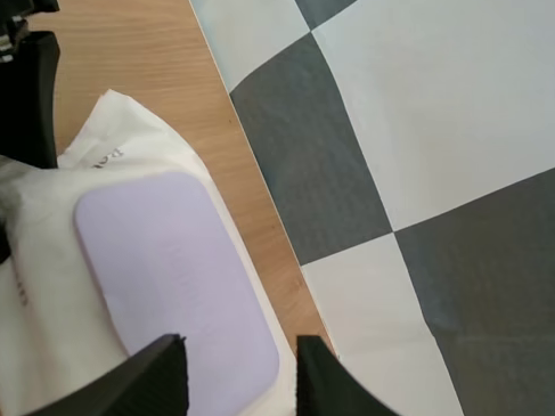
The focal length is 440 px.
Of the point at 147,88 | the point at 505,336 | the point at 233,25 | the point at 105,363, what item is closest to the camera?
the point at 105,363

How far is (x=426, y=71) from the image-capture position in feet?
0.880

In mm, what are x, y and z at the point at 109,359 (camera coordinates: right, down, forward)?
(-60, 54, 156)

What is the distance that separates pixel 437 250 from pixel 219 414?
176 millimetres

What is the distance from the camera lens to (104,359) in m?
0.156

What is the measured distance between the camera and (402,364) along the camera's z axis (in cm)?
31.9

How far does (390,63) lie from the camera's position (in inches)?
11.31

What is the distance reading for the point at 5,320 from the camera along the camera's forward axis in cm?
17.4

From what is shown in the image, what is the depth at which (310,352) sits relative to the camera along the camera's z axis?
0.331 feet

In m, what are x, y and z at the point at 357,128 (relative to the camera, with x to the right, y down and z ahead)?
(0.057, -0.056, 0.314)

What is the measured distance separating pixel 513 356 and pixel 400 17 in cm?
21.6

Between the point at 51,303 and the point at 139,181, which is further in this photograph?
the point at 139,181

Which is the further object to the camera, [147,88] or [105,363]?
[147,88]

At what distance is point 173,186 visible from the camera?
0.195 meters

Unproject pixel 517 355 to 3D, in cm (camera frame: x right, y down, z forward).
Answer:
(13.9, 8.5, 24.5)

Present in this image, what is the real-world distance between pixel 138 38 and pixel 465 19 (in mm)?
219

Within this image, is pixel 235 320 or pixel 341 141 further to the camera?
pixel 341 141

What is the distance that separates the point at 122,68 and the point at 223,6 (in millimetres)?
106

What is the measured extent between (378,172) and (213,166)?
0.120 meters

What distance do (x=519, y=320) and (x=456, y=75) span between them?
14.4 centimetres

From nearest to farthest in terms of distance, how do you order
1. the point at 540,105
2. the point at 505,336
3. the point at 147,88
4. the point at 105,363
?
the point at 105,363, the point at 540,105, the point at 505,336, the point at 147,88

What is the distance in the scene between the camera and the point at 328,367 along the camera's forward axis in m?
0.092

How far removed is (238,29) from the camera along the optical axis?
355 mm
